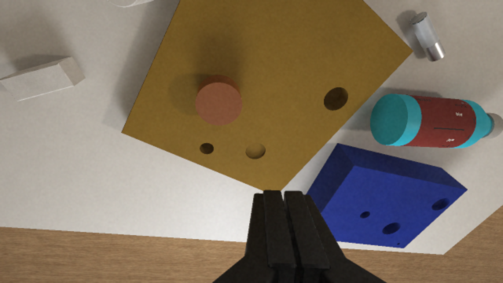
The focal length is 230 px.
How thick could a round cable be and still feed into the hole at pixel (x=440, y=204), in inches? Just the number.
1
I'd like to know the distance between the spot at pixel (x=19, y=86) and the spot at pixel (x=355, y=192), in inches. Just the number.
14
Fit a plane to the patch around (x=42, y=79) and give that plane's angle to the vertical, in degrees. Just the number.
90
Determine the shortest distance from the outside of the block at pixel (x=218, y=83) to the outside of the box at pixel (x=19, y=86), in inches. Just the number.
2
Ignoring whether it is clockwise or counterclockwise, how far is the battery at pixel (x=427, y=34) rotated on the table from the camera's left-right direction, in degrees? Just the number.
45
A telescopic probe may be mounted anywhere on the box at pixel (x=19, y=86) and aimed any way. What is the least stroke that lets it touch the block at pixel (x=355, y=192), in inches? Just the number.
11
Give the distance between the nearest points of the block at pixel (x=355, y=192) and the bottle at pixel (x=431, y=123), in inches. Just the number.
1
